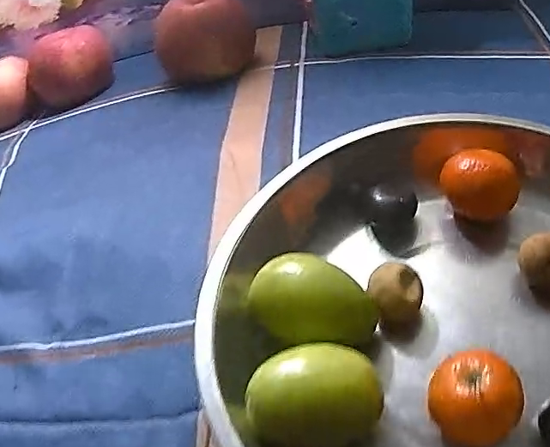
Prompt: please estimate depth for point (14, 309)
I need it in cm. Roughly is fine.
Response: Approx. 29 cm

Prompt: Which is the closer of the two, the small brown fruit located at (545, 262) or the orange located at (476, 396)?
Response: The orange

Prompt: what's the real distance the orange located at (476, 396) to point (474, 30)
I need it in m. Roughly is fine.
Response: Approx. 0.34 m

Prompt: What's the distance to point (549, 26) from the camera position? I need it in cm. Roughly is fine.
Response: Approx. 40 cm

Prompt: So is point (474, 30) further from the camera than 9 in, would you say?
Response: Yes

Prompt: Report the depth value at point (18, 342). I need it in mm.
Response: Approx. 268 mm

